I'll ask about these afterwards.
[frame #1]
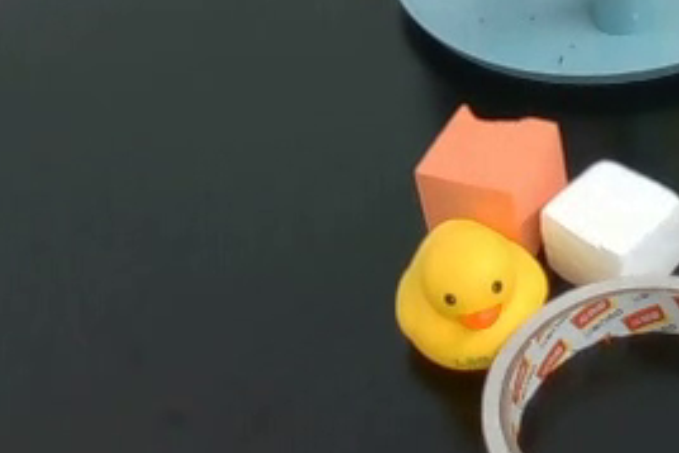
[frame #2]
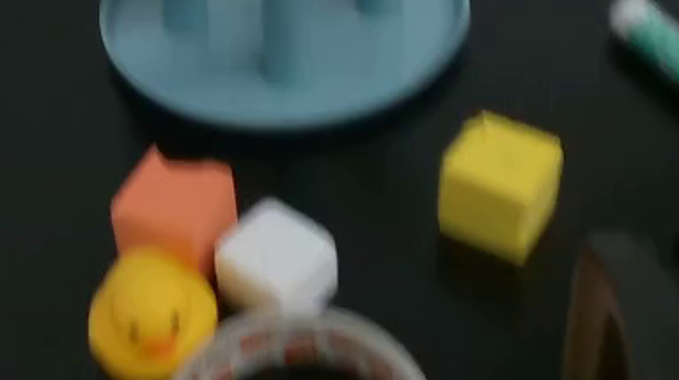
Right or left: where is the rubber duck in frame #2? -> Left
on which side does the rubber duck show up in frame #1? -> Right
